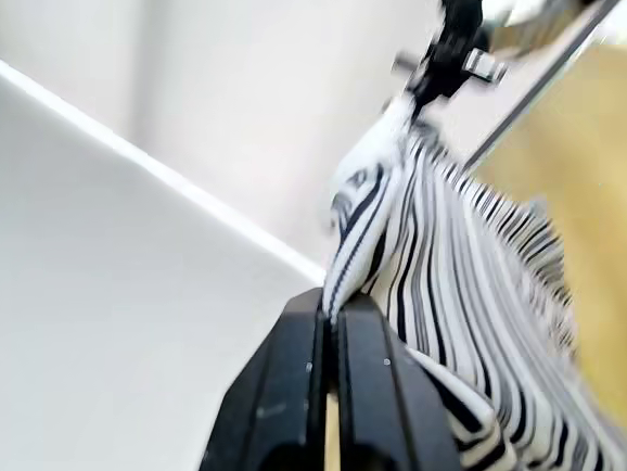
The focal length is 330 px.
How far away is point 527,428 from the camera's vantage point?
0.339 feet

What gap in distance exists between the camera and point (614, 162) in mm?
456

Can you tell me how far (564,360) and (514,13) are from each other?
1.289ft

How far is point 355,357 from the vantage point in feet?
0.206

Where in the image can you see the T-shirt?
[450, 258]

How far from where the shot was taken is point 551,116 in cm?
71.6

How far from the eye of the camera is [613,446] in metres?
0.102

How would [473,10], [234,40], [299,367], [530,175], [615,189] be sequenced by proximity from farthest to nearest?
[234,40] → [530,175] → [615,189] → [473,10] → [299,367]

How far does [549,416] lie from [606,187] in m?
0.489

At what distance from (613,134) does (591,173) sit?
0.070m

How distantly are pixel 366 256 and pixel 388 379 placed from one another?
39 millimetres

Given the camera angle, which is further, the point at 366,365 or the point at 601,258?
the point at 601,258

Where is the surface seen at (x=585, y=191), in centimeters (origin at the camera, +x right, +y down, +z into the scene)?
(40.4, -6.5, 47.8)

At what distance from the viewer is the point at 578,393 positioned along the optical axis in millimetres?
117

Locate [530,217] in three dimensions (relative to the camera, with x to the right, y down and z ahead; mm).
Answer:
(149, -12, 221)

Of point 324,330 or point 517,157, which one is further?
point 517,157

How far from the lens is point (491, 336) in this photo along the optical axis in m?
0.128

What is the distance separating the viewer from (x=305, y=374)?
60mm
